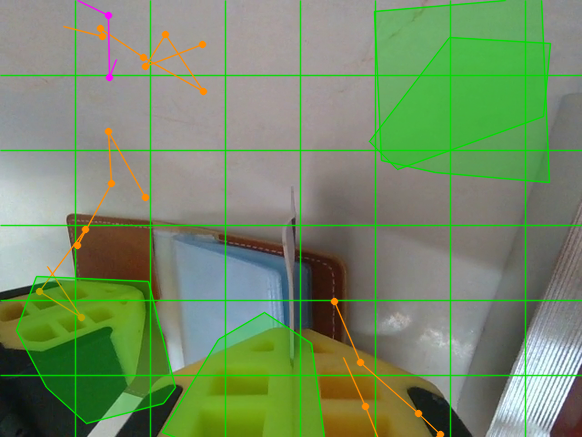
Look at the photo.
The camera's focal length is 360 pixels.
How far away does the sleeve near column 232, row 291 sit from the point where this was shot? approx. 13.6cm
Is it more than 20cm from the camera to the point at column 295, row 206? nope
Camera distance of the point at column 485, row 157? approx. 10.3cm
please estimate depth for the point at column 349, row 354 approx. 7.6cm
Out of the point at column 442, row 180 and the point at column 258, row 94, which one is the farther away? the point at column 258, row 94
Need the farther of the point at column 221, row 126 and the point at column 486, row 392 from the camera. the point at column 221, row 126
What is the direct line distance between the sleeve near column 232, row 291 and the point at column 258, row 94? approx. 7.4cm
